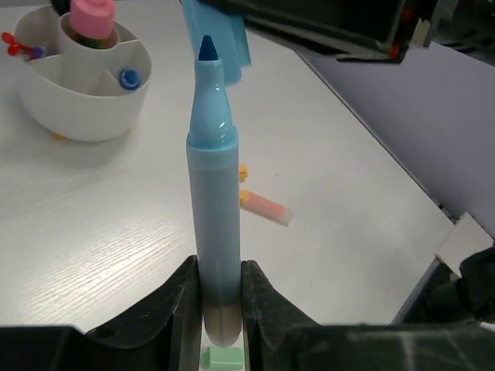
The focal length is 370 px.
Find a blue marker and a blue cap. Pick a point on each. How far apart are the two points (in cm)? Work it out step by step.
Blue marker: pixel (212, 139), depth ~ 9.3 cm
Blue cap: pixel (204, 20), depth ~ 14.1 cm
Gap in the image plane ~ 5.8 cm
Depth gap = 14.1 - 9.3 = 4.8 cm
Total distance = sqrt(gap in the image plane**2 + depth gap**2) = sqrt(5.8**2 + 4.8**2) = 7.5 cm
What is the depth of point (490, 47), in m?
0.186
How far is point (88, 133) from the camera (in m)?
0.428
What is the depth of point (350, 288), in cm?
52.5
